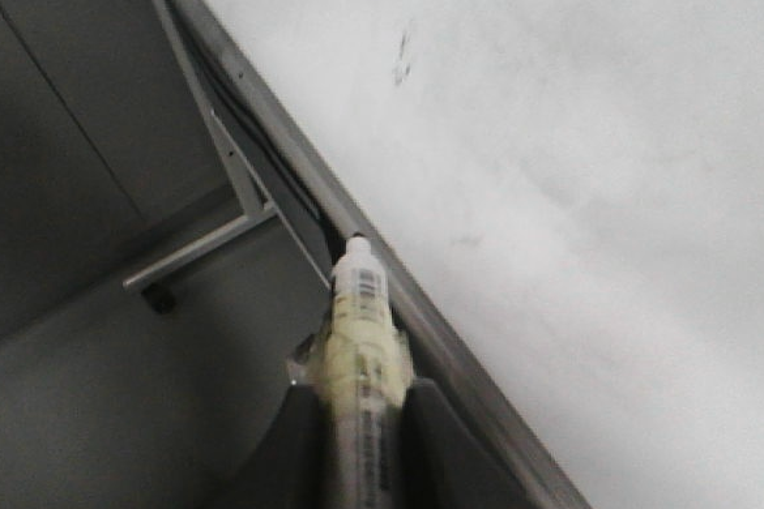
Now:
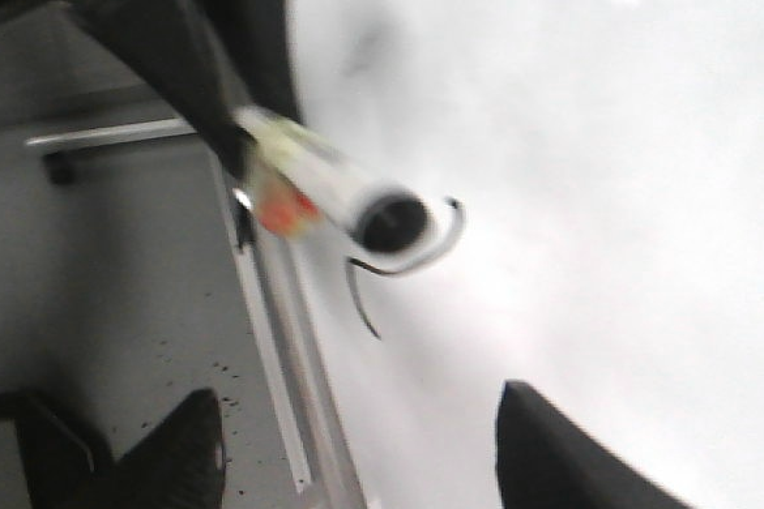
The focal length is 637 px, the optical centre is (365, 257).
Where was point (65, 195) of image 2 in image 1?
[173, 319]
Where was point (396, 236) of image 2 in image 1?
moved
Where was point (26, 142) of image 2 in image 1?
[125, 283]
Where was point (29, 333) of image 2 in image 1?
[184, 457]
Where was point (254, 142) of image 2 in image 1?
moved
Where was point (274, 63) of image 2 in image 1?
moved
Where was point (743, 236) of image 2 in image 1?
out of view
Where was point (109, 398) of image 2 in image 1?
hidden
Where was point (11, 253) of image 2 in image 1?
[144, 390]
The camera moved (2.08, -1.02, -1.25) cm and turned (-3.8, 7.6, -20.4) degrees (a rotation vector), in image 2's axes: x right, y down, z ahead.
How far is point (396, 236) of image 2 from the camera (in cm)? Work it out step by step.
Same point in image 1: it moved, so can't triangulate
Depth ≈ 12.9 cm
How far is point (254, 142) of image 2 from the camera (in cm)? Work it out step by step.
Same point in image 1: it moved, so can't triangulate
Depth ≈ 17.6 cm
